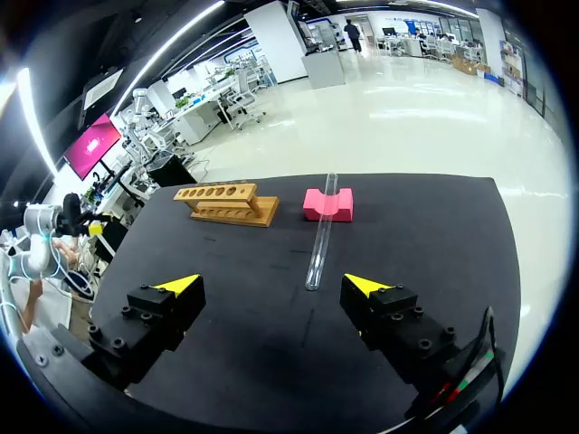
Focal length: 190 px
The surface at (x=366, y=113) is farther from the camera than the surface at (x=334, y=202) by 1.73 m.
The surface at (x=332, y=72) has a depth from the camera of 2.81 m.
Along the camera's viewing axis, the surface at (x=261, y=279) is 0.30 m out.
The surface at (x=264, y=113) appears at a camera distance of 3.10 m.
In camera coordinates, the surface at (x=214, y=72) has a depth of 3.58 m.
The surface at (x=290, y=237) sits 0.33 m from the camera.
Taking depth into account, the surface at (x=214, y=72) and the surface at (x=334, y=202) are 4.95 m apart.
